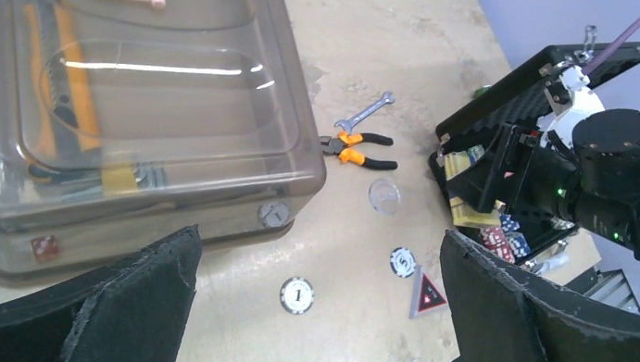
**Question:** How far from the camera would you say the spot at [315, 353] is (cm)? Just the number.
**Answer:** 44.0

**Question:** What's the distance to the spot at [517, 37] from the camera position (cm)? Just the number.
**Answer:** 83.5

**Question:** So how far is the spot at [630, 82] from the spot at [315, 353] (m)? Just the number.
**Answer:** 0.715

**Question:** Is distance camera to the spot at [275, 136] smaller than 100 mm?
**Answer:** No

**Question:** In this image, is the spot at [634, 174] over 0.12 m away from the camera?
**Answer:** Yes

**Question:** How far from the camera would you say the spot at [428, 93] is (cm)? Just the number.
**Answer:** 67.3

